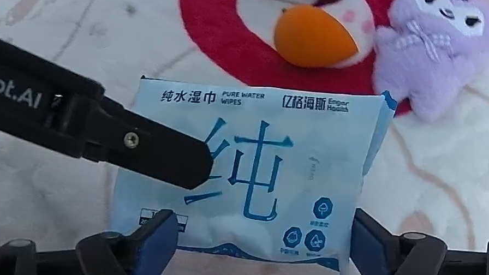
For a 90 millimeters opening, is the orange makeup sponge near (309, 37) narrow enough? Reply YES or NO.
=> YES
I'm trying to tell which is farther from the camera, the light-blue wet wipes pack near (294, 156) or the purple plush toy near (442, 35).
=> the purple plush toy
